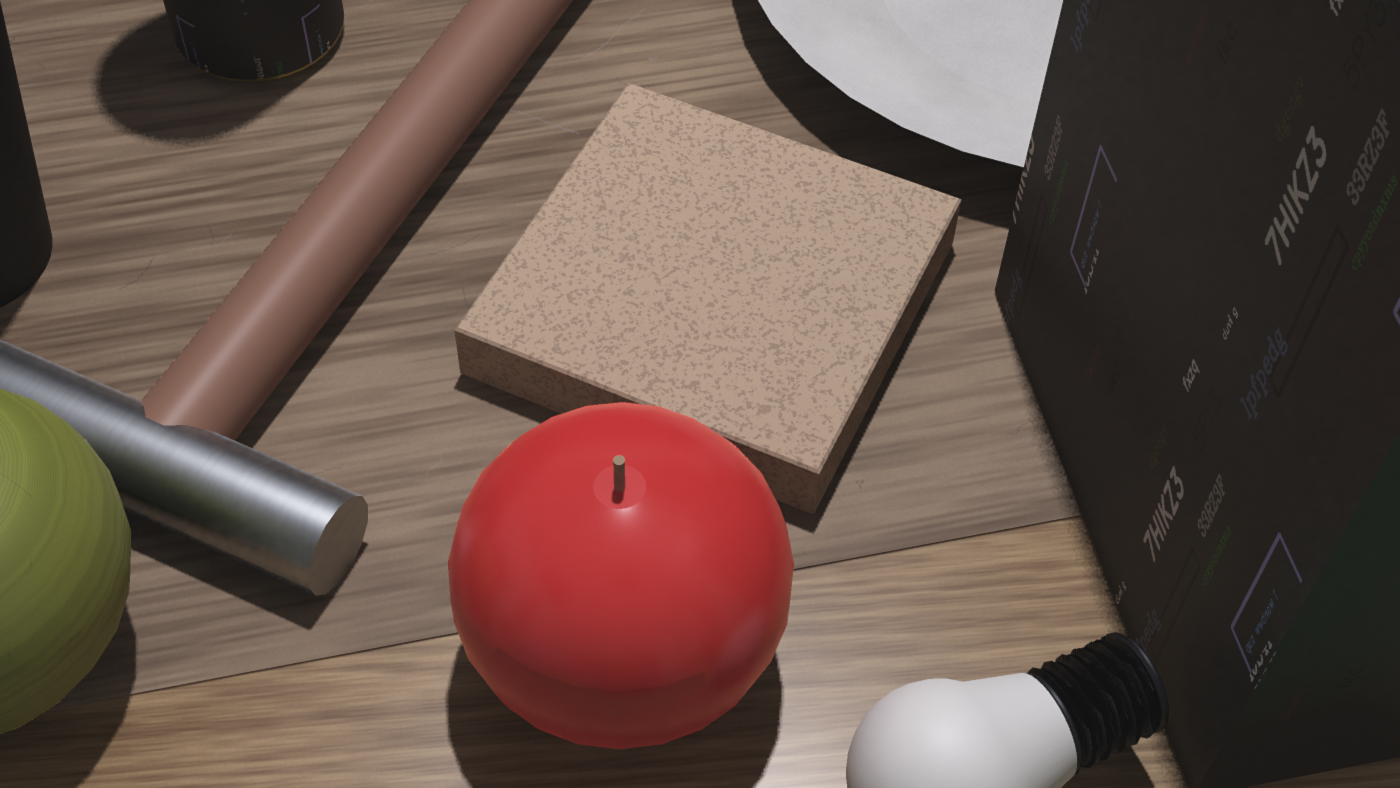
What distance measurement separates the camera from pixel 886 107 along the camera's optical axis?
1.773ft

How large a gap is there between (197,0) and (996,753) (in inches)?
12.56

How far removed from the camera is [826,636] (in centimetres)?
46.3

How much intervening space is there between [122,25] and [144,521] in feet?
0.619

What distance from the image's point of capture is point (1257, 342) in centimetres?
36.6

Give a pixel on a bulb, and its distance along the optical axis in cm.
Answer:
(1012, 723), 40.8 cm

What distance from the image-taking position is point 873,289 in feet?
1.646

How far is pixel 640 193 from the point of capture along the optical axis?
1.708ft

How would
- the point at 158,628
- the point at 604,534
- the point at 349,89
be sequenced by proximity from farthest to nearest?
the point at 349,89, the point at 158,628, the point at 604,534

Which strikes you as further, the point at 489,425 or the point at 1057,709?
the point at 489,425

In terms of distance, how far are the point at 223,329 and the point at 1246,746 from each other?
273 millimetres

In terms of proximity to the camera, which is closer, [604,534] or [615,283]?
[604,534]

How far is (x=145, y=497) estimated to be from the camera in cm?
45.8

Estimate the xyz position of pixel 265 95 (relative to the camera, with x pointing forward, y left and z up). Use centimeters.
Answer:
(56.9, 13.3, 9.2)

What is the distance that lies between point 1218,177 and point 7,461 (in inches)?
10.31

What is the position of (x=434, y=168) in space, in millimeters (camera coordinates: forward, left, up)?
(533, 76, 65)

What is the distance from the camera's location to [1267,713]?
40.5 cm

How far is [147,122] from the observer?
0.561 metres
